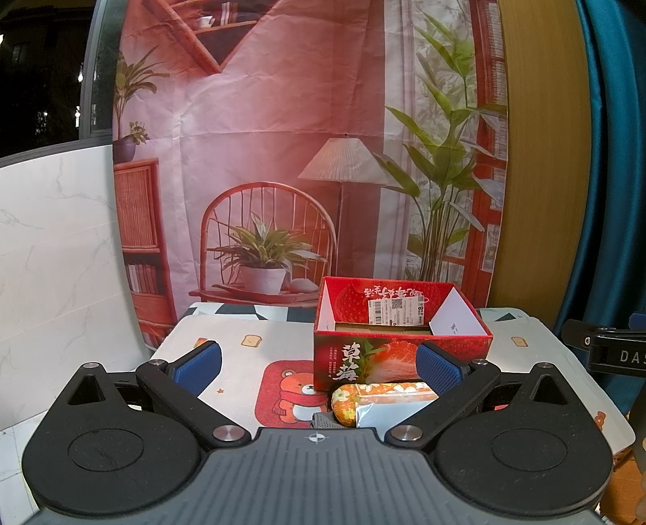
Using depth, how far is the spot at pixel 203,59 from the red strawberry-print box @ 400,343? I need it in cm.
Somewhere around 83.8cm.
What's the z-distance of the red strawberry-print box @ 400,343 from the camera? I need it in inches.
Roughly 17.3in from the viewpoint.
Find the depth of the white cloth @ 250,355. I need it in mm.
That's 573mm.
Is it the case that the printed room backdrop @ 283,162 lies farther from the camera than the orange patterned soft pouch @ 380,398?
yep
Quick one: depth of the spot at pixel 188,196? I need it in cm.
Its depth is about 77.0cm.
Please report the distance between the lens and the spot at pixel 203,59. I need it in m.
Estimated at 0.614m.
